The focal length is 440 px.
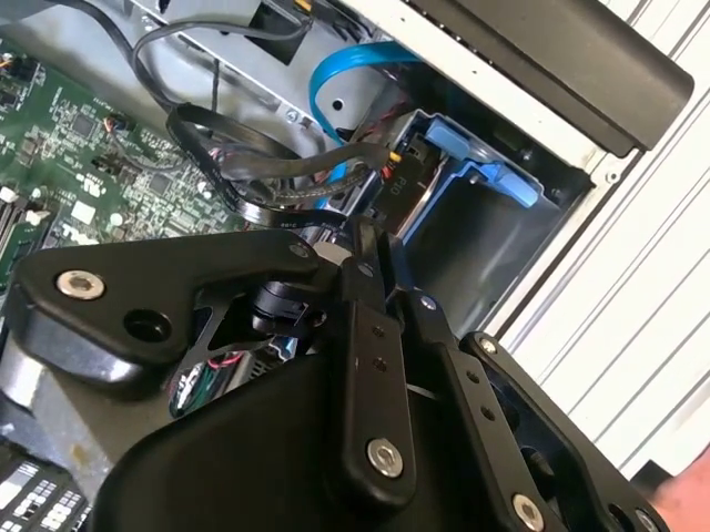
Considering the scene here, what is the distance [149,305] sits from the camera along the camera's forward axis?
0.074 metres

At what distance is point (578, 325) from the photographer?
13.84 inches

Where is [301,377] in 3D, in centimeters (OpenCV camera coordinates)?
(-1.0, 2.1, 8.3)

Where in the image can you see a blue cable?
[334,64]

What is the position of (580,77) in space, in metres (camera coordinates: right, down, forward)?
(0.075, -0.062, 0.143)

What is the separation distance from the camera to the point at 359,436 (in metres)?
0.067

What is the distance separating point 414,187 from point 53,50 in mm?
267

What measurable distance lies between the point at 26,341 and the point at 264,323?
49 millimetres

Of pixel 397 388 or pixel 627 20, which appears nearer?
pixel 397 388

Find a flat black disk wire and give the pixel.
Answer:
(285, 216)

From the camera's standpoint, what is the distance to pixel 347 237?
0.144m

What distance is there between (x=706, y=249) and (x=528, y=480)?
359mm

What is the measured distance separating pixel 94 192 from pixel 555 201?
28.2 cm

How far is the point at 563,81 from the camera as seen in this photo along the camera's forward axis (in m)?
0.143

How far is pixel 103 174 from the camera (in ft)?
0.957

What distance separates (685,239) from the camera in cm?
33.2

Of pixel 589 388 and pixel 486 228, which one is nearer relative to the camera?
pixel 486 228

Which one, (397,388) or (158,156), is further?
(158,156)

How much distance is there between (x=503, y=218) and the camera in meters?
0.217
